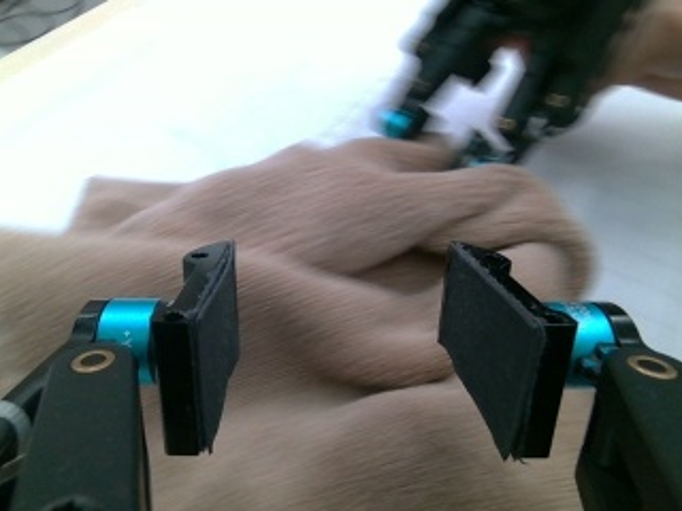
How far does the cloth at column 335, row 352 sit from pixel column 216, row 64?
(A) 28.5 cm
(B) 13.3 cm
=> (A) 28.5 cm
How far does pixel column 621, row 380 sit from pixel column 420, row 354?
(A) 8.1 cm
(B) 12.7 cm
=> (B) 12.7 cm
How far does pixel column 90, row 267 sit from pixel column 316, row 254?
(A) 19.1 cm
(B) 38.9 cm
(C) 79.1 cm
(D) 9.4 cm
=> (D) 9.4 cm
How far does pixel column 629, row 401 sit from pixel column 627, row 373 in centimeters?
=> 0.6 cm
